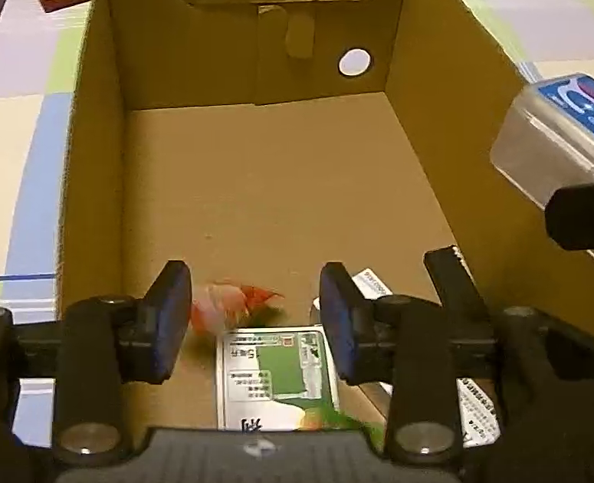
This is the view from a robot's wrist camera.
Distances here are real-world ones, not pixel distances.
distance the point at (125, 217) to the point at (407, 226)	0.180 m
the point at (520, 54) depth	0.503 m
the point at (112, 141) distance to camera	0.327 m
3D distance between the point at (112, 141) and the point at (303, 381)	0.180 m
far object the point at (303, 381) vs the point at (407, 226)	the point at (407, 226)
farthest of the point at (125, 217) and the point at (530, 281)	the point at (125, 217)
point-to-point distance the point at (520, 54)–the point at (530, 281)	0.312 m
